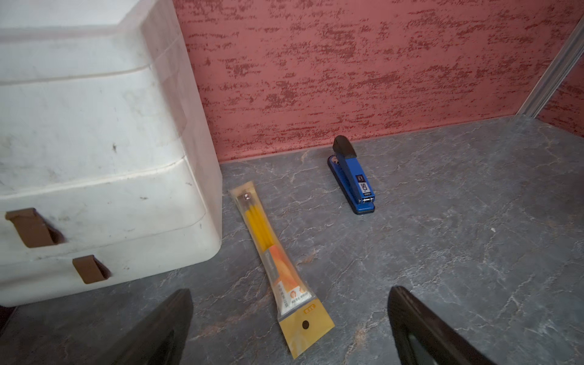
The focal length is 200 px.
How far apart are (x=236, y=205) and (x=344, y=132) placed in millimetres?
328

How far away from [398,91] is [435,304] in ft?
1.419

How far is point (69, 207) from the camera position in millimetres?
186

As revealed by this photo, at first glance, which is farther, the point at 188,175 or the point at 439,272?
the point at 439,272

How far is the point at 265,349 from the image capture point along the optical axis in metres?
0.217

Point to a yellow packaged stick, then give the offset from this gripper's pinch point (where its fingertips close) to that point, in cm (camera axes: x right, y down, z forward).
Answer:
(278, 262), offset (-1.5, 4.9, 17.2)

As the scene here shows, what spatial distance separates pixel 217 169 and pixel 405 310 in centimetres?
34.6

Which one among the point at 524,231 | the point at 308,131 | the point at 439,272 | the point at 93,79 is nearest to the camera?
the point at 93,79

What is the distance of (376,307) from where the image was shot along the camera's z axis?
0.799ft

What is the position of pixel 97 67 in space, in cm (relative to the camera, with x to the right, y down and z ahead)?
(-13.0, -7.2, 13.8)

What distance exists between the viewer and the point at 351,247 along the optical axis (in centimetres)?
30.1

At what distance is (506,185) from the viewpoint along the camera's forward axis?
0.383 meters

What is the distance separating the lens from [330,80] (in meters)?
0.438

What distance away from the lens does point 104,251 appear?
0.749ft

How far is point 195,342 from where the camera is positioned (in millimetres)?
222

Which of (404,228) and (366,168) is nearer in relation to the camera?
(404,228)

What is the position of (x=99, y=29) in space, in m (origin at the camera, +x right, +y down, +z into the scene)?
(-0.126, -0.094, 0.136)

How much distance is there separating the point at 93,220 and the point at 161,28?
0.605 ft
